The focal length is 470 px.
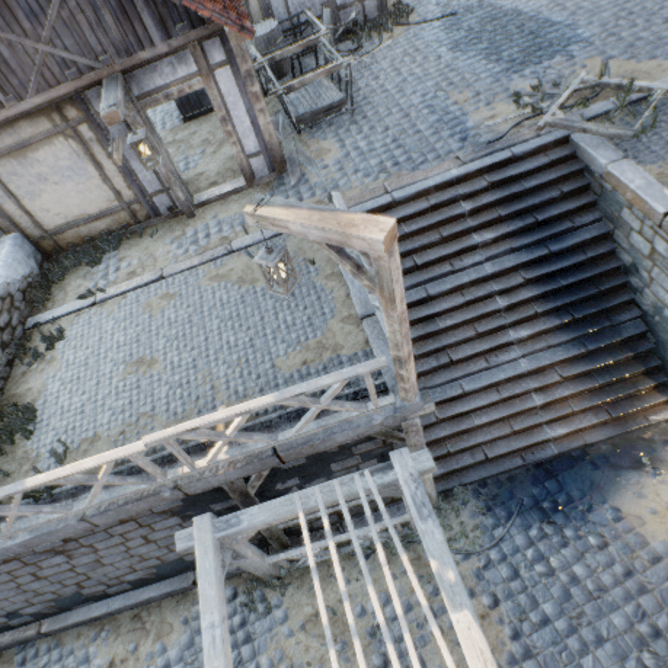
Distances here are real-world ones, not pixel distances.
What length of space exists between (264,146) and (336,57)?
3155 millimetres

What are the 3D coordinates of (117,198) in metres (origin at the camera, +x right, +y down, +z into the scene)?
(-4.47, -2.77, 9.28)

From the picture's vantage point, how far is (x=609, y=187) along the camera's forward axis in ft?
27.3

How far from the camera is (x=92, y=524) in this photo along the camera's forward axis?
636 cm

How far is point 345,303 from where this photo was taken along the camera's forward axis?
7.50 m

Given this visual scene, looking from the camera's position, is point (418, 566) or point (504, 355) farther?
point (504, 355)

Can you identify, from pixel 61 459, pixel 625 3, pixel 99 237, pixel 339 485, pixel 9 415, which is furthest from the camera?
pixel 625 3

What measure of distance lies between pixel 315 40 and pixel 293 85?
77.4 inches

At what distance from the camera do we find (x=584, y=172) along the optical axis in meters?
8.80

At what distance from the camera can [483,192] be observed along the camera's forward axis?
8.83 meters

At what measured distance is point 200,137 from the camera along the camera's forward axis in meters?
11.8

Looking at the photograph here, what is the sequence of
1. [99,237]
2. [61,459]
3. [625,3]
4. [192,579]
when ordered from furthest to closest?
1. [625,3]
2. [99,237]
3. [192,579]
4. [61,459]

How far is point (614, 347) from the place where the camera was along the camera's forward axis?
28.6 ft

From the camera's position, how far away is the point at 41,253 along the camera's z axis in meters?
9.66

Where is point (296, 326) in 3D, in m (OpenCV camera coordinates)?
(-0.64, -0.11, 7.43)

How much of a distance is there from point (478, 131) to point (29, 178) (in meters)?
8.64

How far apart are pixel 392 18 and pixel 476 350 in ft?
33.2

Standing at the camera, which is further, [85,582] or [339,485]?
[85,582]

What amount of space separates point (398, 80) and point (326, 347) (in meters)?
7.53

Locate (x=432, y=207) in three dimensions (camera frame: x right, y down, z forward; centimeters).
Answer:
(177, -231, 875)

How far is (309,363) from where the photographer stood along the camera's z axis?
6.96m

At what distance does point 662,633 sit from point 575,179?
733 centimetres

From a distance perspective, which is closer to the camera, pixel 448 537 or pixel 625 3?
pixel 448 537
